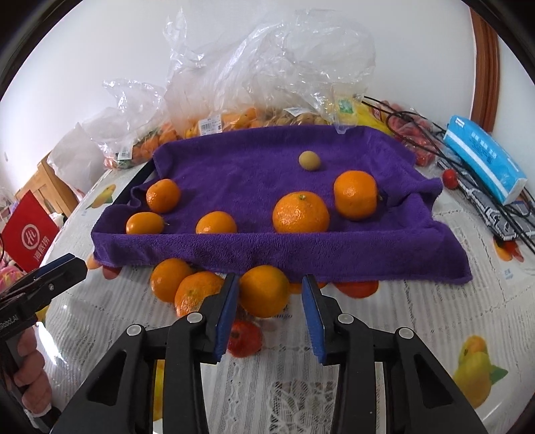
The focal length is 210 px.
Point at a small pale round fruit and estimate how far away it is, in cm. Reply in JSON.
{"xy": [309, 160], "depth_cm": 22.3}
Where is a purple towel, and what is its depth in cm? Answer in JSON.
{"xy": [238, 174], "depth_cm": 24.5}
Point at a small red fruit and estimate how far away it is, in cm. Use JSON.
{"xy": [246, 335], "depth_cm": 10.6}
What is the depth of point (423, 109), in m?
0.329
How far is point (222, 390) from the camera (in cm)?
9.6
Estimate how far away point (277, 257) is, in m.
0.135
